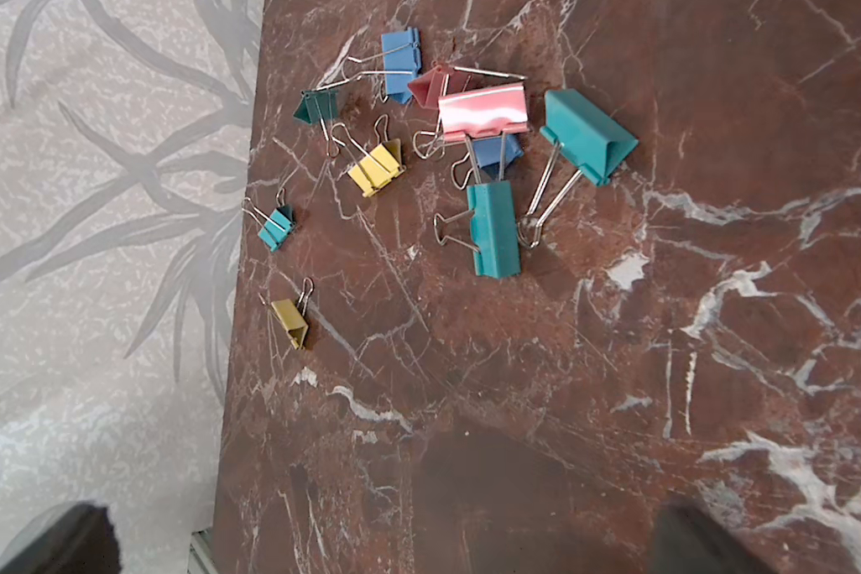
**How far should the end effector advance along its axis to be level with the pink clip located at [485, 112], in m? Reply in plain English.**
Around 0.256 m to go.

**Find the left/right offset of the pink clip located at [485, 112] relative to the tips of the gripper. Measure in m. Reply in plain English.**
For the pink clip located at [485, 112]: 0.059 m right.

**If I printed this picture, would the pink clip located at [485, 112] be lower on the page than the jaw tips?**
No.

